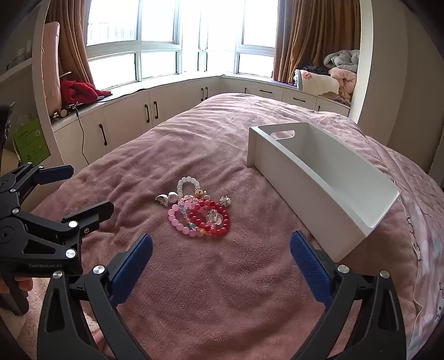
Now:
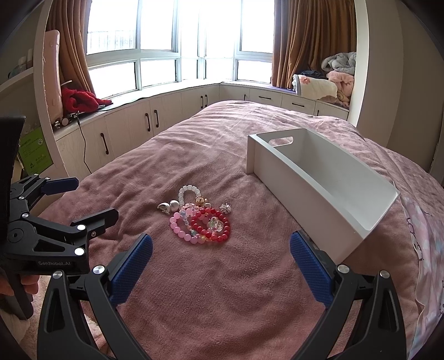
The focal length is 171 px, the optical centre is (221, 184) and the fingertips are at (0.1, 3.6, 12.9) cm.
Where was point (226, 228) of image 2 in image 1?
[225, 221]
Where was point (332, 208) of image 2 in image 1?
[337, 205]
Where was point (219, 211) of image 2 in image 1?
[218, 204]
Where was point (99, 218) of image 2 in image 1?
[93, 213]
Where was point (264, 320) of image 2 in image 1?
[263, 317]
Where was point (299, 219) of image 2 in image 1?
[300, 214]
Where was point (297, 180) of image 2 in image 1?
[301, 175]
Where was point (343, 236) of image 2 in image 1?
[345, 233]
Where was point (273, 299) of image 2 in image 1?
[273, 295]
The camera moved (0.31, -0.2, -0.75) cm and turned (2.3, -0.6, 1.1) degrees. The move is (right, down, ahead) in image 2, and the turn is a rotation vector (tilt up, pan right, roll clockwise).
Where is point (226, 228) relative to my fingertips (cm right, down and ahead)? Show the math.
Same point in image 1: (225, 221)
Lens distortion: small
Without the rotation = (225, 221) rotated by (-2.3, 0.6, -1.1) degrees = (228, 228)
Disparity in x = 228 - 226 = 2 px, too small to triangulate
Depth: about 27.9 cm
Right of the camera: about 0.7 cm
Down from the camera: about 7.4 cm
From the fingertips = (right, down, depth) - fingertips = (0.7, 7.4, 27.9) - (0.1, 3.6, 12.9) = (0.6, 3.8, 15.0) cm
Between the fingers? no
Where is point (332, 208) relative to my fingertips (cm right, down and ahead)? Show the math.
Same point in image 1: (337, 205)
Lens distortion: too large to triangulate
Depth: about 18.1 cm
Right of the camera: about 13.9 cm
Down from the camera: about 3.1 cm
From the fingertips = (right, down, depth) - fingertips = (13.9, 3.1, 18.1) - (0.1, 3.6, 12.9) = (13.8, -0.5, 5.2) cm
Between the fingers? no
